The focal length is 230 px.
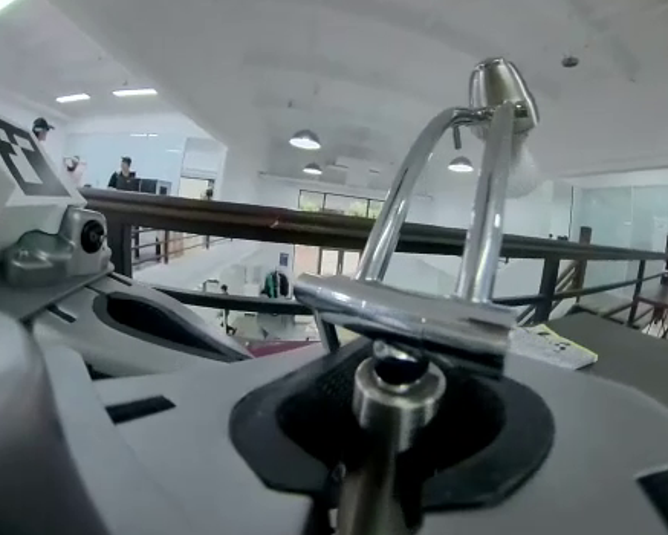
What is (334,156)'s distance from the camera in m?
6.33

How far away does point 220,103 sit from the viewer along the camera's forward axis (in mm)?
3408

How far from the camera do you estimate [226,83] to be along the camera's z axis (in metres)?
3.19

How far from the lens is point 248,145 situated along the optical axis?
5.25m

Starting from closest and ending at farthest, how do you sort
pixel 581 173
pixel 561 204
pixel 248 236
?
1. pixel 248 236
2. pixel 581 173
3. pixel 561 204

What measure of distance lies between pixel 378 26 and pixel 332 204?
549.1 cm

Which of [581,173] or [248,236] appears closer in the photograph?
[248,236]

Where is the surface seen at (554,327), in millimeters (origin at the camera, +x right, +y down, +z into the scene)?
(654, 224, 513)

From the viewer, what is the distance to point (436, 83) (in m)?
2.91

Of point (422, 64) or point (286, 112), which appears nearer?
point (422, 64)

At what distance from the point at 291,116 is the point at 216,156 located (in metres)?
1.98

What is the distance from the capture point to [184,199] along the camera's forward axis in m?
0.53

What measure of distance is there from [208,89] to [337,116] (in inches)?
111.57

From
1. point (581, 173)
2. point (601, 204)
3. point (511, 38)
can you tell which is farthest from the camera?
point (601, 204)

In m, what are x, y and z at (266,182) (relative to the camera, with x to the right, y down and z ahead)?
(-2.222, -2.615, 7.110)

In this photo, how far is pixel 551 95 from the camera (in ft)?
6.78

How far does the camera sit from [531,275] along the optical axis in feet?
7.48

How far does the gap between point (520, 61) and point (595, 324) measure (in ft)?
12.25

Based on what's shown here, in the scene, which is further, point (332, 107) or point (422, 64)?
point (332, 107)

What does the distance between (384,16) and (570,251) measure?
10.877 feet

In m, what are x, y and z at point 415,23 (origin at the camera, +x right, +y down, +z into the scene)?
(0.844, -3.044, 1.788)

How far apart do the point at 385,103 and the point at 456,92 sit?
1479mm

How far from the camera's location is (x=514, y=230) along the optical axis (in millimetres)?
3992
